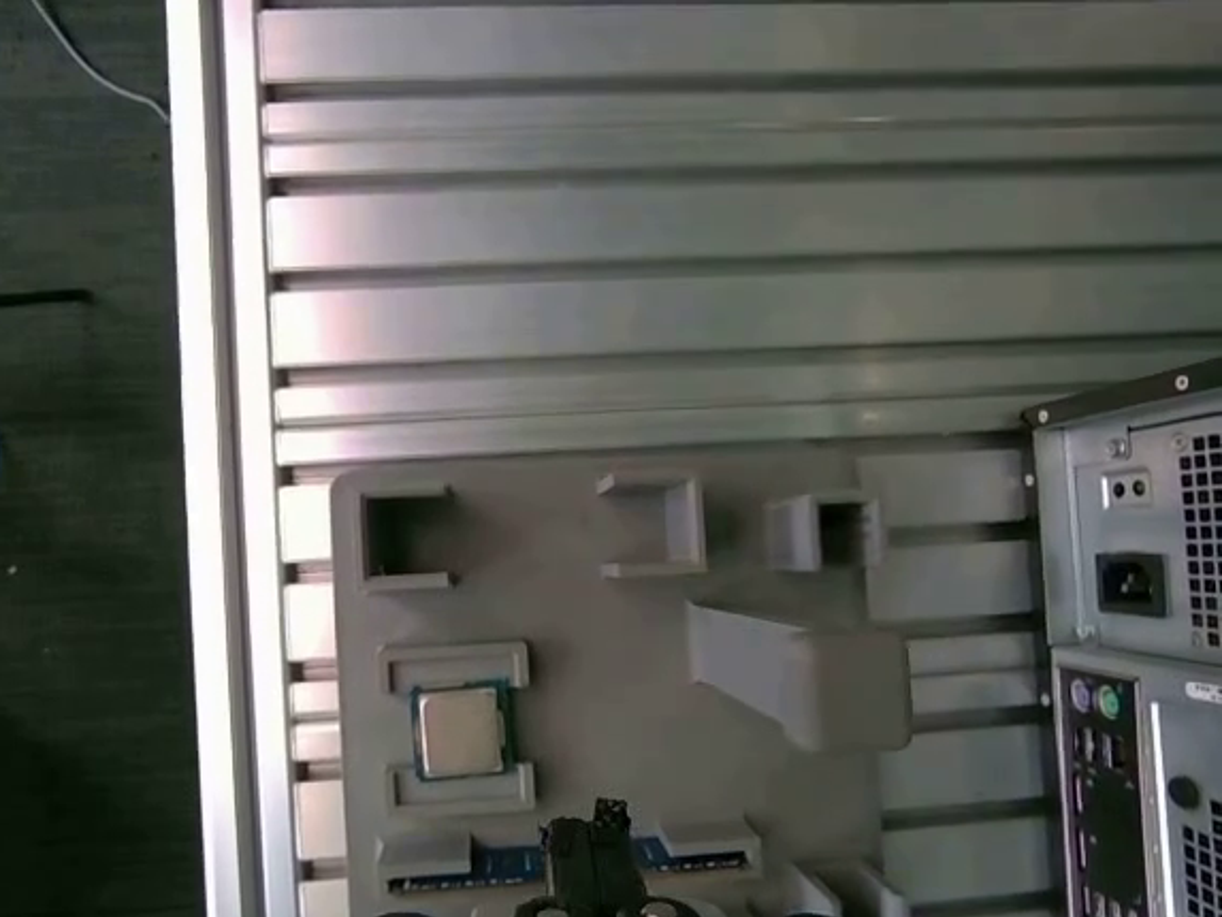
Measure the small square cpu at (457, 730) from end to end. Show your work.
True size ≈ 3.7 cm
Edges: (414, 735), (510, 726)
Apparent size = √((510 − 414)² + (735 − 726)²) = 96 px
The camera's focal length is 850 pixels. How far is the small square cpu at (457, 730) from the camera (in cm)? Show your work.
Distance = focal length × true size / apparent size = 850 × 3.7 / 96 = 32.8 cm
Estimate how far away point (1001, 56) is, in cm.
36.9
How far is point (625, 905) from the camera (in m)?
0.12
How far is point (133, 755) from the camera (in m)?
1.16
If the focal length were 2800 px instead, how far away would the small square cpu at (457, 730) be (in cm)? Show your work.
Distance = focal length × true size / apparent size = 2800 × 3.7 / 96 = 107.9 cm
